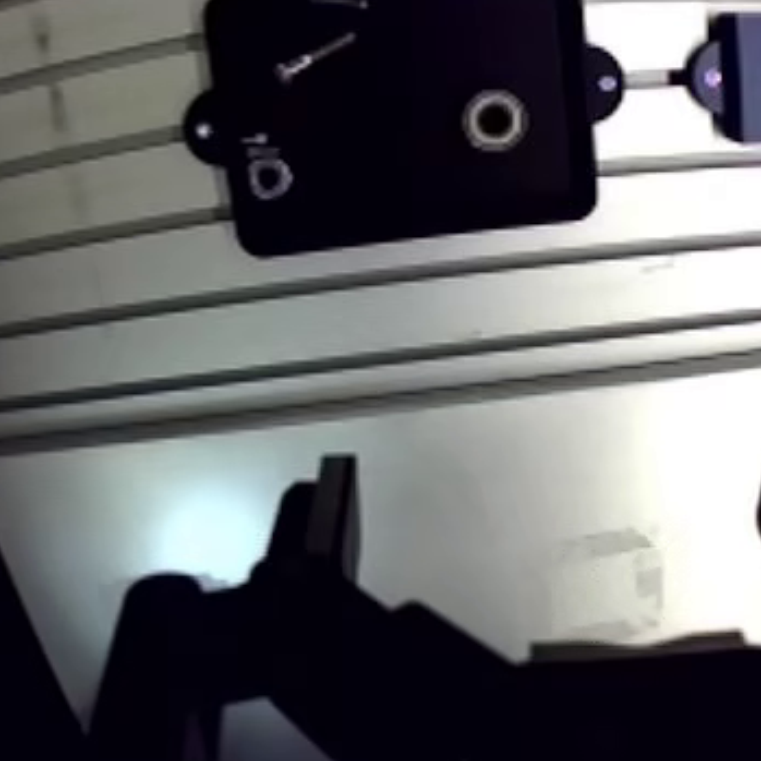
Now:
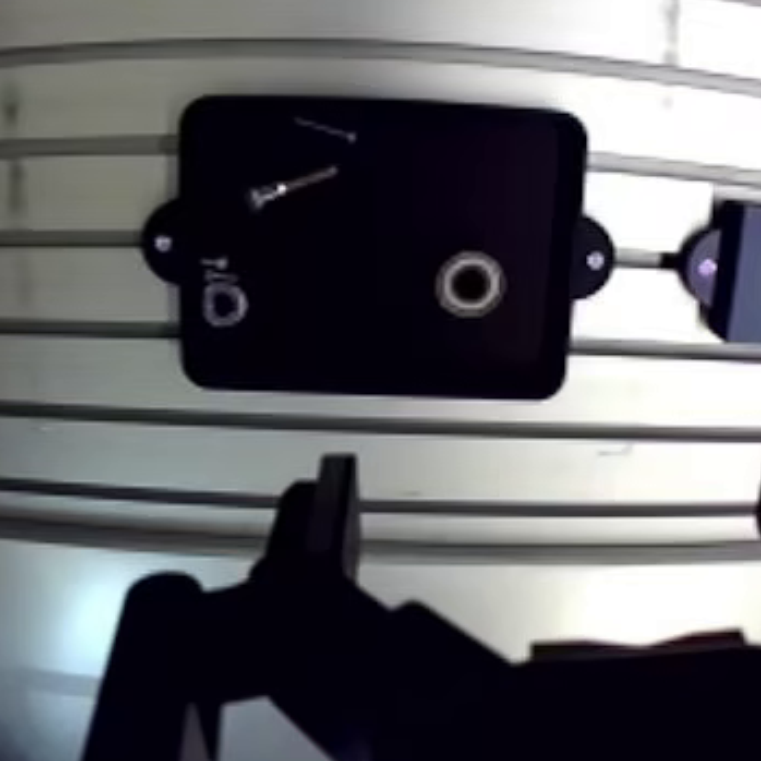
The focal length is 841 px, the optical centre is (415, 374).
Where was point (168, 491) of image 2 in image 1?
[241, 370]
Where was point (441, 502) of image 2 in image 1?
[501, 339]
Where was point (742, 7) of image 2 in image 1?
out of view
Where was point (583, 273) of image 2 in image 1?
[597, 98]
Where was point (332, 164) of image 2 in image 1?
[349, 31]
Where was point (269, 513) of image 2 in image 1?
[339, 374]
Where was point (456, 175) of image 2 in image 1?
[464, 24]
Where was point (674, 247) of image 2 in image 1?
[679, 64]
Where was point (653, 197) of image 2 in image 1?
[650, 20]
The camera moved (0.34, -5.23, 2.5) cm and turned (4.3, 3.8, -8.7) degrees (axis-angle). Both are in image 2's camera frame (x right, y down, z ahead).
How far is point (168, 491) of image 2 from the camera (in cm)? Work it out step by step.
In image 1: (241, 370)
Lens distortion: too large to triangulate
Estimated depth ≈ 47.2 cm
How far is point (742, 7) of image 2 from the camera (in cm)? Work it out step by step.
In image 1: out of view, so can't triangulate
Estimated depth ≈ 38.9 cm
